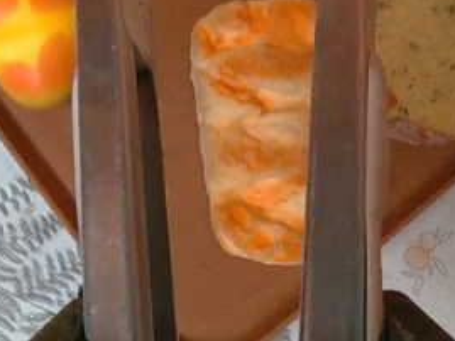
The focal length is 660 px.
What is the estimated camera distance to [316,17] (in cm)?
9.3

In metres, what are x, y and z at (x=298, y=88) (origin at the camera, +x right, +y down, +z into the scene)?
(0.028, -0.033, 0.262)

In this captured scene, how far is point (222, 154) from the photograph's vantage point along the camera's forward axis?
10.31 inches

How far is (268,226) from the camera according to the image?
0.262 metres

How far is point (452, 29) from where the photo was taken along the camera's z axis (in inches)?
11.87

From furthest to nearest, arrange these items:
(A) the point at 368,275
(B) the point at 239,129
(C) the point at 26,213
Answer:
(C) the point at 26,213 > (B) the point at 239,129 > (A) the point at 368,275

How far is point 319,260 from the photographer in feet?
0.270

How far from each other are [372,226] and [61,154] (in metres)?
0.223

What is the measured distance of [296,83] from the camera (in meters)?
0.260

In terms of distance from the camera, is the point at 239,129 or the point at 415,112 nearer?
the point at 239,129

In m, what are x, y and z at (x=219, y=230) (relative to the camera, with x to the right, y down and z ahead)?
(-0.004, 0.024, 0.271)

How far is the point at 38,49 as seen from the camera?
0.254 m

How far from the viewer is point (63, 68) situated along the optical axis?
0.261 meters

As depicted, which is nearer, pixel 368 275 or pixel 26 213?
pixel 368 275

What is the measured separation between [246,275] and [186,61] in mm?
101

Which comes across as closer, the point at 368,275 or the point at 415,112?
the point at 368,275

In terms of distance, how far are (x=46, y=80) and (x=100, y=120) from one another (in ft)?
0.602

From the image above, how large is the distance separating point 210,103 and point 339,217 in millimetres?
186

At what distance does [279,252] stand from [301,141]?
44 millimetres

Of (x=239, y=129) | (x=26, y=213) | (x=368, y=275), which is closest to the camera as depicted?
(x=368, y=275)

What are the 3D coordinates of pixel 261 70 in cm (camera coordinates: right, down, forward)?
(1.3, -4.0, 25.7)

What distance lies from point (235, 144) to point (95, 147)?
176 millimetres

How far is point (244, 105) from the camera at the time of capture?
26.2cm
